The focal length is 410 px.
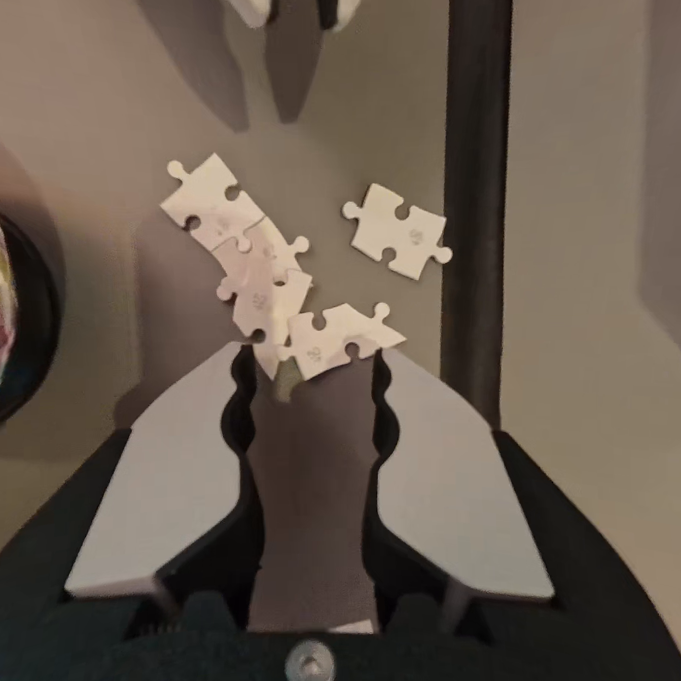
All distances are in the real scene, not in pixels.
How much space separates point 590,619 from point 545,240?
0.456 ft

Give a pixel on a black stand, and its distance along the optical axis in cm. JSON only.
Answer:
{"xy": [34, 319], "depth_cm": 14.4}

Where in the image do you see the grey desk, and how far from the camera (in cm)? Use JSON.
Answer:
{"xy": [39, 56], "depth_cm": 15.6}

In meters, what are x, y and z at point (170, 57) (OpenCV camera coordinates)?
(-0.063, -0.102, 0.160)

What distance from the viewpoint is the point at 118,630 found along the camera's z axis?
0.163 feet

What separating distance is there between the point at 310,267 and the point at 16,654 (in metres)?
0.133

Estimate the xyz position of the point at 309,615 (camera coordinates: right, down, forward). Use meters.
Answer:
(-0.012, 0.107, 0.146)

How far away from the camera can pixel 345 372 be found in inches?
6.13

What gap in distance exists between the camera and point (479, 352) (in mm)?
160

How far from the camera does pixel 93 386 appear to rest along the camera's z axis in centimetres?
14.8

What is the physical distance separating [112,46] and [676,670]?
0.224 metres

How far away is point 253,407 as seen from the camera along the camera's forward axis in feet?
0.497

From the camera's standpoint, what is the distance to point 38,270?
0.146 m

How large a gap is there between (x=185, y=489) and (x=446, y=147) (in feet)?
0.498

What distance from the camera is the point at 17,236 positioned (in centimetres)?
14.6

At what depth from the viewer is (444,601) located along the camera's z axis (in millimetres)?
60
